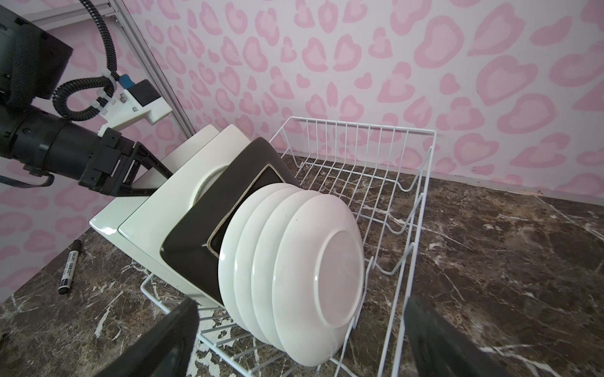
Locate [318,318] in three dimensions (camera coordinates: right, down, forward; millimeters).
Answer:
(21, 135, 235)

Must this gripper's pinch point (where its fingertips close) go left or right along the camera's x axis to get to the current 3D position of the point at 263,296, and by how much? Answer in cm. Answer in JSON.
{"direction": "left", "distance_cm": 3.8}

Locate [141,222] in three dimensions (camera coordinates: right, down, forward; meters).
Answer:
(-0.186, 0.036, 0.246)

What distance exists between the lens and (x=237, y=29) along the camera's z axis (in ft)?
1.627

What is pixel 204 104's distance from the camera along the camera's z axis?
2.332 ft

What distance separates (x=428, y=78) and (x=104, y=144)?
50.8 cm

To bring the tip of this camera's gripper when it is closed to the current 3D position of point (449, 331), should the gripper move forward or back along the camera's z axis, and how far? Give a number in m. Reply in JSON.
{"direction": "back", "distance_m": 0.027}

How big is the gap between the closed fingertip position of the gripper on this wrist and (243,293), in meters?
0.161

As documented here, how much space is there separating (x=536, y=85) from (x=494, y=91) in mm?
51

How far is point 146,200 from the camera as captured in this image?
9.96 inches

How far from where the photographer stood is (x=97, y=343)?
1.220 feet

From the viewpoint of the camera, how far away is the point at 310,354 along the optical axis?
235 millimetres

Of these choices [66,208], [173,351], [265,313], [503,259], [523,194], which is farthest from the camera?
[66,208]

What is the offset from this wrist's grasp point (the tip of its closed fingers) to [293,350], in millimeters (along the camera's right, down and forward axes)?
(-6, 110, 129)

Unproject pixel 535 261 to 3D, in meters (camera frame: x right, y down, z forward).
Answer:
(0.375, 0.108, 0.335)

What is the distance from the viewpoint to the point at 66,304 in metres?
0.434

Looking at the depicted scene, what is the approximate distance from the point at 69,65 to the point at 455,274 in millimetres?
959

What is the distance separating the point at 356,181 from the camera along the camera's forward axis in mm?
515

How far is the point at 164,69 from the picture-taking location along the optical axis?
684 millimetres

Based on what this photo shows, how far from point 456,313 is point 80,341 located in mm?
638

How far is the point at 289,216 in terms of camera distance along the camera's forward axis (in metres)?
0.254

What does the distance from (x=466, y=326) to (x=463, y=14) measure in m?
0.435

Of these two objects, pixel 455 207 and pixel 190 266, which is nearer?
pixel 190 266

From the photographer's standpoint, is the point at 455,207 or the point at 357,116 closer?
the point at 455,207

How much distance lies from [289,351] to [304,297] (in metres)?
0.054

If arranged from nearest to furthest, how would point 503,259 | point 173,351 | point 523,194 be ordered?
point 173,351, point 503,259, point 523,194

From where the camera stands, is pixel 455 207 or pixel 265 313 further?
pixel 455 207
